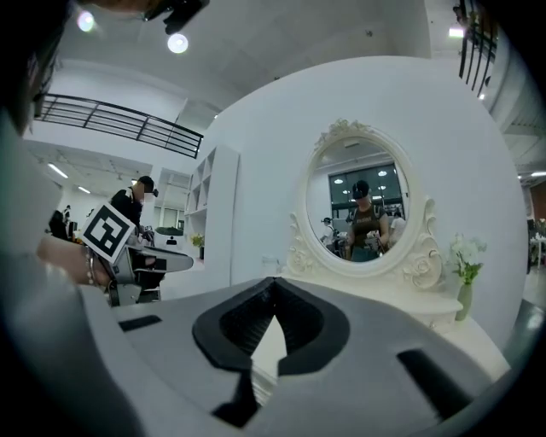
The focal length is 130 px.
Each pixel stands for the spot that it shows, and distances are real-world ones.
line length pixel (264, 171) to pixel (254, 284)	937 millimetres
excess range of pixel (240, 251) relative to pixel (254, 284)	919 millimetres
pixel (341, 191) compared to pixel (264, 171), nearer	pixel (341, 191)
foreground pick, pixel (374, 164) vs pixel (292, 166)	pixel (374, 164)
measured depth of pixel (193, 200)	1517 millimetres
